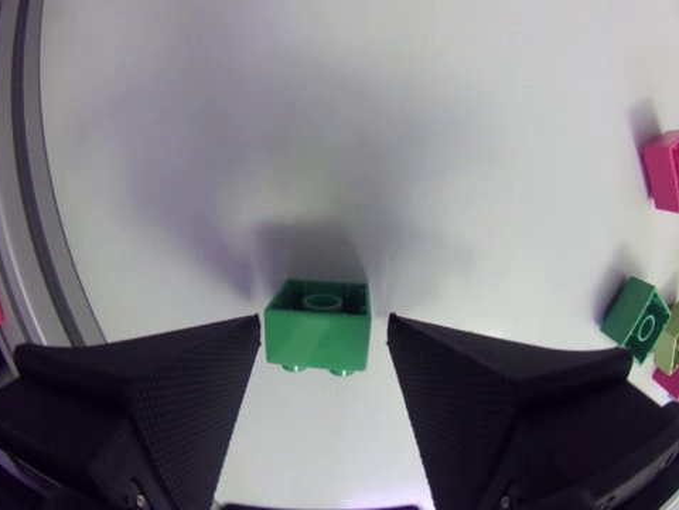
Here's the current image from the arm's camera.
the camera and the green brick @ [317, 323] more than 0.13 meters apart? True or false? false
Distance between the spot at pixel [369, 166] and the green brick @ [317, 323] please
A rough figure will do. 0.06 meters
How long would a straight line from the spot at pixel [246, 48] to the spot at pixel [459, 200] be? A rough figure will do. 0.10 meters
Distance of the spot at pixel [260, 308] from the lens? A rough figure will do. 0.13 meters
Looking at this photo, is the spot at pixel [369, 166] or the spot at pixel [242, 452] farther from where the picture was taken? the spot at pixel [242, 452]
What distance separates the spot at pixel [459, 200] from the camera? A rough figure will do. 0.11 meters
